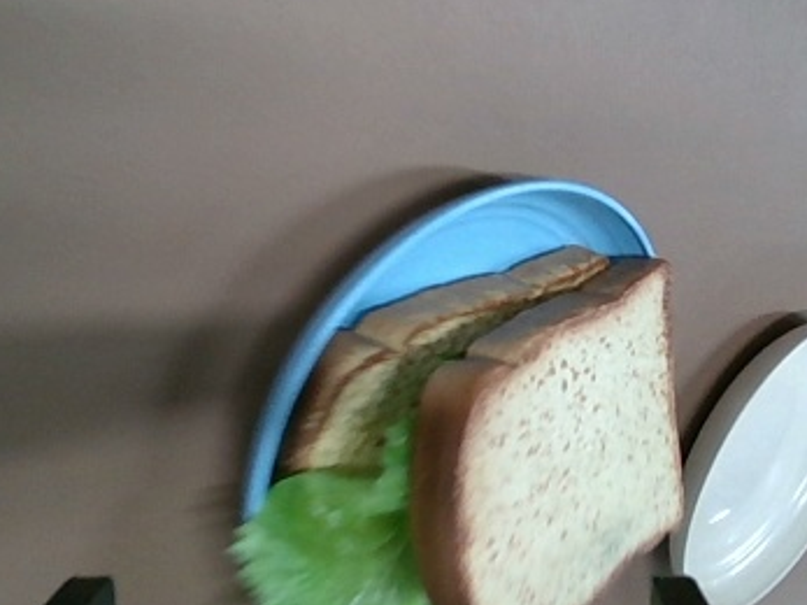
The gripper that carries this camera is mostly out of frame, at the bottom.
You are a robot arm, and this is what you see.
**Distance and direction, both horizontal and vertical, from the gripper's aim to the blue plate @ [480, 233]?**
right by 2cm, then up by 6cm

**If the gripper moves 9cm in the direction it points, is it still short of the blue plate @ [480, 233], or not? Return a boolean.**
true

